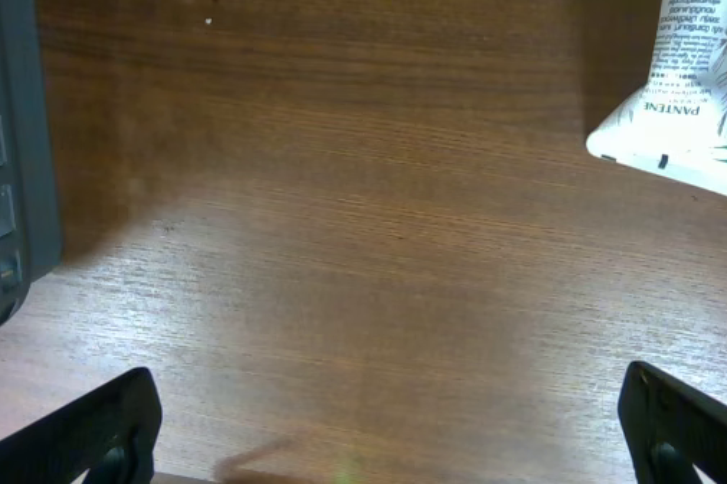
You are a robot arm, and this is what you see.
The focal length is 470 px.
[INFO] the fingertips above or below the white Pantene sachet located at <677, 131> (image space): below
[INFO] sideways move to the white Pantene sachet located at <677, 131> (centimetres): 12.6 to the right
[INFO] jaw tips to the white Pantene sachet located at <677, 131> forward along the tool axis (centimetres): 13.1
